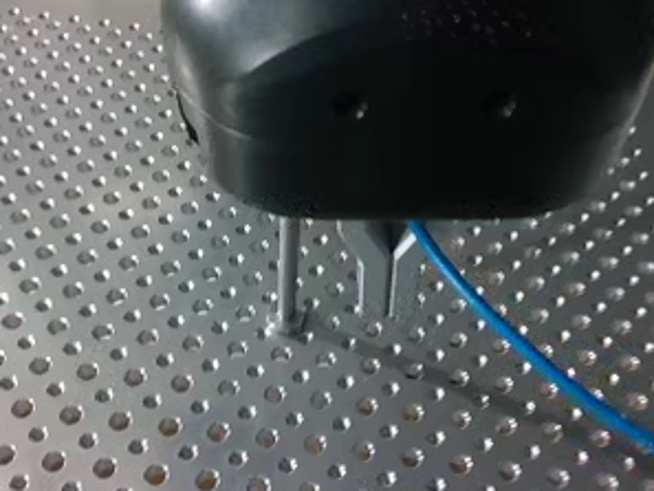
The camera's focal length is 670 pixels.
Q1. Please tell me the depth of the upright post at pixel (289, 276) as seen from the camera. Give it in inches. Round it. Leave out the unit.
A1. 11

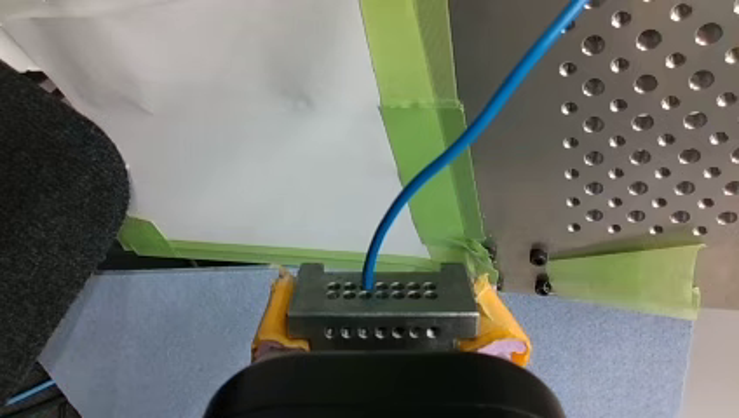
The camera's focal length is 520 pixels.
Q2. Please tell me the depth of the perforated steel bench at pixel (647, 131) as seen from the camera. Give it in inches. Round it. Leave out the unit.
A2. 9

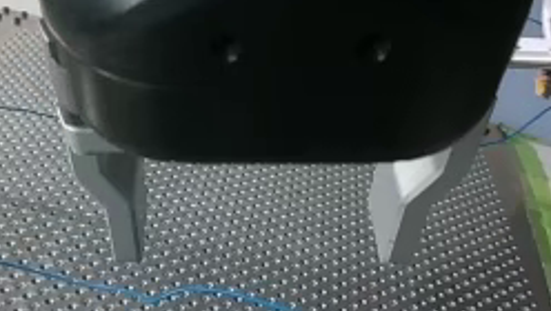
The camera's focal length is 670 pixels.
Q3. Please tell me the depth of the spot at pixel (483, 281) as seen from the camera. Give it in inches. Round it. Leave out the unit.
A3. 29

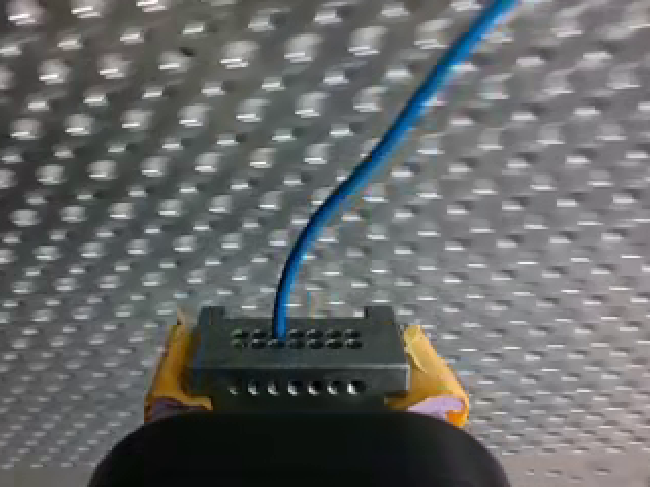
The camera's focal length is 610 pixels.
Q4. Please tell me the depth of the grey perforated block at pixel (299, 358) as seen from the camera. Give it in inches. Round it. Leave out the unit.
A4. 4

